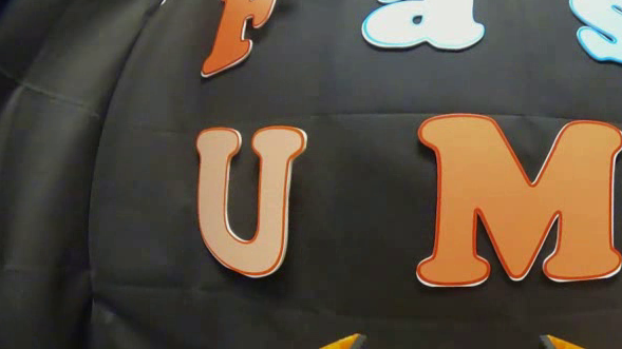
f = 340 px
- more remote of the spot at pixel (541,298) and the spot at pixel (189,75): spot at pixel (189,75)
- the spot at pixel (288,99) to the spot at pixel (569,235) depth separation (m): 0.22
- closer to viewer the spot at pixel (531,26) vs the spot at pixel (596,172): spot at pixel (596,172)
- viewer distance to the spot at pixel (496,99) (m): 0.46
